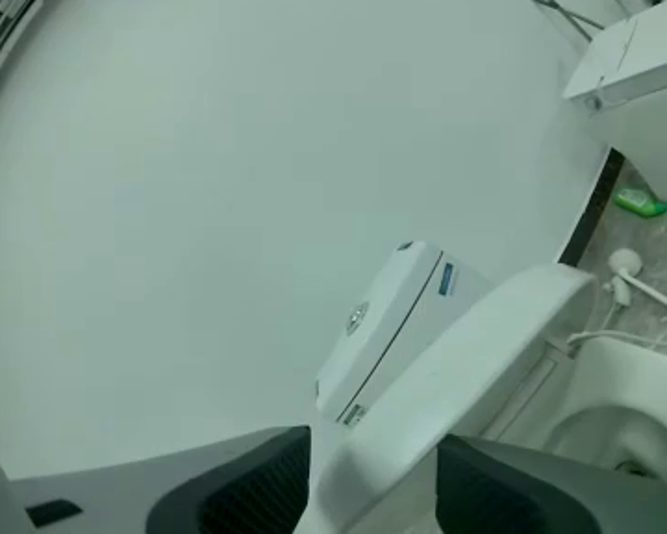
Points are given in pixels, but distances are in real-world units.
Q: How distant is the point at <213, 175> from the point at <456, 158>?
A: Somewhere around 70.5 cm.
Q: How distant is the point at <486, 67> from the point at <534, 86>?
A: Somewhere around 19.8 cm.
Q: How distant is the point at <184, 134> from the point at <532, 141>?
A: Somewhere around 109.2 cm.
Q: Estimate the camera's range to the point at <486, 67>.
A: 75.4 cm.
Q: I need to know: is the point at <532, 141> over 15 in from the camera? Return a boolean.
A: True
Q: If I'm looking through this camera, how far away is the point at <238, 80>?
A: Looks like 75.6 cm.
